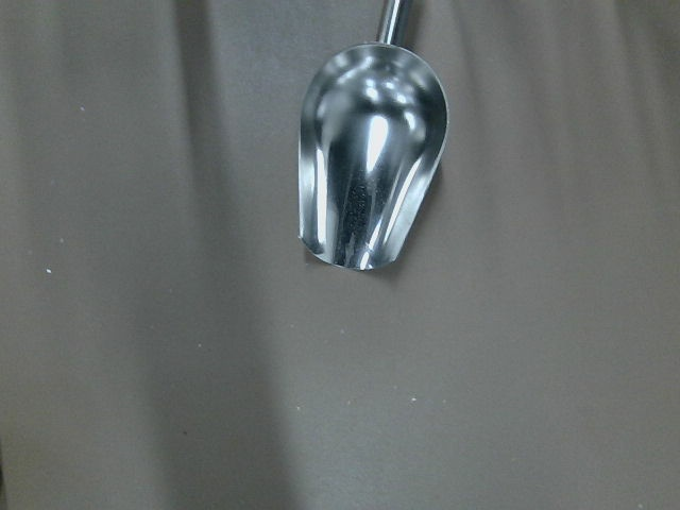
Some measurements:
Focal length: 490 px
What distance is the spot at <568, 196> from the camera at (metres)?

roughly 0.357 meters

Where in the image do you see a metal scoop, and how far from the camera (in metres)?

<367, 181>, 0.330 meters

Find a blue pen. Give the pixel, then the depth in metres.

no blue pen in this image

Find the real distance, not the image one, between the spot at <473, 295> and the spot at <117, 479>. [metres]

roughly 0.281 meters

